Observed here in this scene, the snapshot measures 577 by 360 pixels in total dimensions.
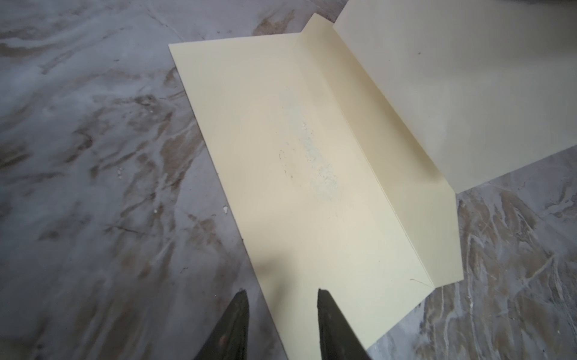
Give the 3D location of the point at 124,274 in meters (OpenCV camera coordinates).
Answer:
(-0.078, 0.039, 0.098)

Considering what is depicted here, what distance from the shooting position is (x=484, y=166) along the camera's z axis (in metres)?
0.12

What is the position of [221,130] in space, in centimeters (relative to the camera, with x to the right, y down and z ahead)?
(-4.1, -3.6, 13.2)

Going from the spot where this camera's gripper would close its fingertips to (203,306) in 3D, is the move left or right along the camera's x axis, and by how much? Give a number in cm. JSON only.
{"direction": "left", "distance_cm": 4.1}

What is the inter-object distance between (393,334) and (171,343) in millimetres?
127

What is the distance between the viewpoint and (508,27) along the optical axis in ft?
0.31

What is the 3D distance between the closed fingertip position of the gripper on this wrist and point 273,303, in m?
0.02

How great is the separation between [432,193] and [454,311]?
0.267ft

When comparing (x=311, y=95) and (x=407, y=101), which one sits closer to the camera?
(x=407, y=101)

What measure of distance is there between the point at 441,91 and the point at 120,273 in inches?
7.66

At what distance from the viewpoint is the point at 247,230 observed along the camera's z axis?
11.9 cm

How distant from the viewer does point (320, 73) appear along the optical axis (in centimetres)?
17.2

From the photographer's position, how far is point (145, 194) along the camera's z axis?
11.1 cm

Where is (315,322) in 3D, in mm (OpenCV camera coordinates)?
(18, 71, 115)

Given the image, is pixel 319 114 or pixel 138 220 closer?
pixel 138 220

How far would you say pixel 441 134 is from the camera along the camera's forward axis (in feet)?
0.41

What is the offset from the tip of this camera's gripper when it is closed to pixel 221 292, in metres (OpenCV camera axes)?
(-0.033, 0.000, 0.013)

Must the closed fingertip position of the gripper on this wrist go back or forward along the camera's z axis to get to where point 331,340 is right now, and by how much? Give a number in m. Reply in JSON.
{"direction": "back", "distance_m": 0.028}

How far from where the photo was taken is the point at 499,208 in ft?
0.61

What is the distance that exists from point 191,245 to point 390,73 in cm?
15.4

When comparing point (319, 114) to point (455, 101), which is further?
point (319, 114)

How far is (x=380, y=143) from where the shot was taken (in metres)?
0.17

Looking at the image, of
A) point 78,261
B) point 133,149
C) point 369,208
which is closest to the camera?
point 78,261

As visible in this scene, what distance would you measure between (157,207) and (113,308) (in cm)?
4.7

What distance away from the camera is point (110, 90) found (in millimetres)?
121

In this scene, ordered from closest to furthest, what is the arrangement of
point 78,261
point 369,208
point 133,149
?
point 78,261 < point 133,149 < point 369,208

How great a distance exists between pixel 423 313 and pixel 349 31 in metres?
0.18
